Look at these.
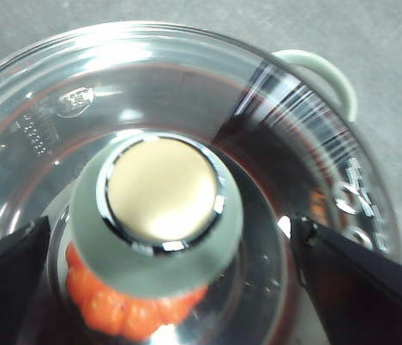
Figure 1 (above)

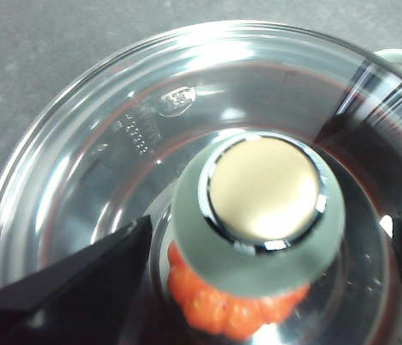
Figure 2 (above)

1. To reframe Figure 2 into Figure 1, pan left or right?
Right.
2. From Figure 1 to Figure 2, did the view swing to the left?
Yes.
